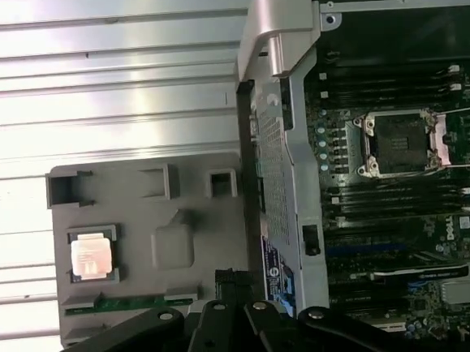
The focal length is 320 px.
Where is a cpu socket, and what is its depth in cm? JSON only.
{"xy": [402, 140], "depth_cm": 36.2}
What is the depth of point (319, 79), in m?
0.351
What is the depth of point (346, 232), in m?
0.357
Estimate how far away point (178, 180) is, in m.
0.361
